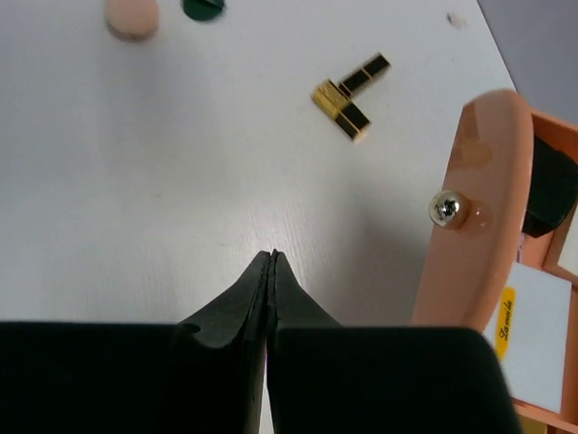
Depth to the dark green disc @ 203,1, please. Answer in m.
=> ~0.457 m
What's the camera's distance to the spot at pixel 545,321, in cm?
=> ~21.3 cm
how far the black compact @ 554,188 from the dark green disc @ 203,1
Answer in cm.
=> ~43.0 cm
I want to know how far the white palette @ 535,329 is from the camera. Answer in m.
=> ~0.211 m
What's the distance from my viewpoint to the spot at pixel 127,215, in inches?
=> ~15.0 in
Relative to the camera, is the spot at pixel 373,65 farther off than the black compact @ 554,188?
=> yes
